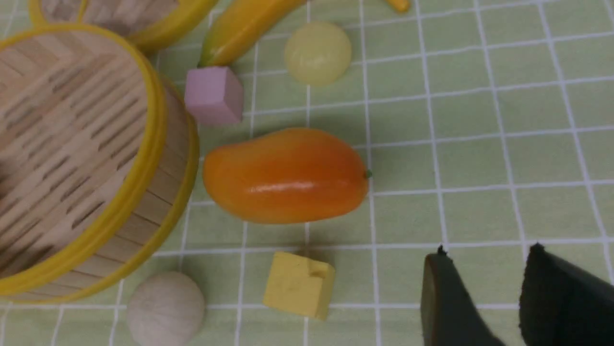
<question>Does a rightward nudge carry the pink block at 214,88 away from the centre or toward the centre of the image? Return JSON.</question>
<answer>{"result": "toward the centre"}</answer>
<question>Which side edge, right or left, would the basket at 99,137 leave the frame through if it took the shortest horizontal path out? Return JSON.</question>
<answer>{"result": "left"}</answer>
